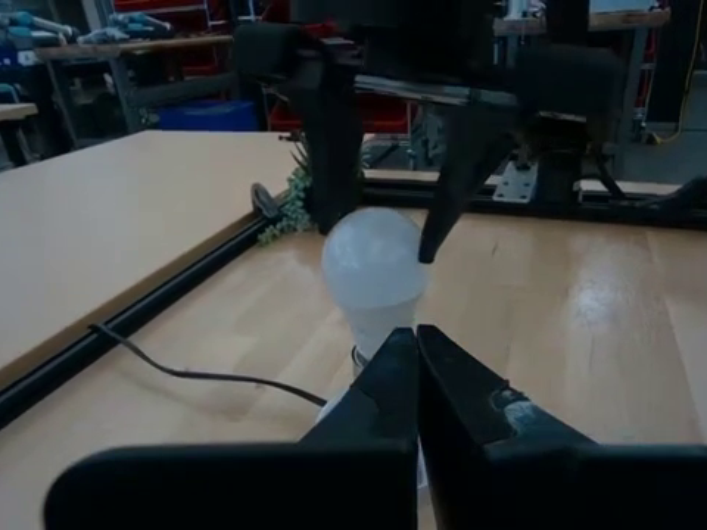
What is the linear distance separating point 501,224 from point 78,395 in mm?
488

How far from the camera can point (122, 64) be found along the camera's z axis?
118.01 inches

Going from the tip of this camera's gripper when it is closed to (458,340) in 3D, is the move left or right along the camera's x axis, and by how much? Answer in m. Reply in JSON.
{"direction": "right", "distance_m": 0.075}

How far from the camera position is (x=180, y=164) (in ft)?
3.136

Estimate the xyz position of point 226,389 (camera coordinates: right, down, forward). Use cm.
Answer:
(-9.8, 9.6, 37.4)

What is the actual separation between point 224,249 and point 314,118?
362mm

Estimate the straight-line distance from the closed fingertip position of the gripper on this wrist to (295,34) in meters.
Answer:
0.176

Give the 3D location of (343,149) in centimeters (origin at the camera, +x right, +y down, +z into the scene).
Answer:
(-0.5, -5.8, 24.3)

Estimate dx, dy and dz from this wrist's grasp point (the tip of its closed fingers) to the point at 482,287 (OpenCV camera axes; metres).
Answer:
(0.115, 0.003, 0.367)

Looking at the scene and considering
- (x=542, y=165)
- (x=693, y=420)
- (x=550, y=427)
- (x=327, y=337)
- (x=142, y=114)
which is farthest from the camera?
(x=142, y=114)

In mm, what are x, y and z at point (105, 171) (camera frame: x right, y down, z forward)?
(-479, -181, 944)

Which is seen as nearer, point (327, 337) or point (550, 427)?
point (550, 427)

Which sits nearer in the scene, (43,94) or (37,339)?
(37,339)

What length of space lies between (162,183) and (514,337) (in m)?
0.678

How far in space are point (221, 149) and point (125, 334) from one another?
27.07 inches

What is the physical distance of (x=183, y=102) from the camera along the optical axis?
3443mm

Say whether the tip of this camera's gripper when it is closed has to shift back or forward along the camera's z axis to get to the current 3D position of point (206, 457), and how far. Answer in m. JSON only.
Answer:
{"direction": "back", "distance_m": 0.072}

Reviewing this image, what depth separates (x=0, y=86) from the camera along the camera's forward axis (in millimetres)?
3152

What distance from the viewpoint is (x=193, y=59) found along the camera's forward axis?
144.12 inches

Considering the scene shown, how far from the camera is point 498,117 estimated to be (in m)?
0.192

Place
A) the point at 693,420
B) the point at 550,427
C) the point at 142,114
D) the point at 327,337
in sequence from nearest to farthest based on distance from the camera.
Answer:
the point at 550,427 → the point at 693,420 → the point at 327,337 → the point at 142,114

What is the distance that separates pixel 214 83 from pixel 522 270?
11.323 feet

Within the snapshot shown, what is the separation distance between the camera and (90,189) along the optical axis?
2.778 ft

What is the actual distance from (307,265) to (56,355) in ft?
0.829

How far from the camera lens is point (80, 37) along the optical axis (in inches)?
121.34

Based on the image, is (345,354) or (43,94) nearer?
(345,354)

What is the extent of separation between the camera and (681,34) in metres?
2.901
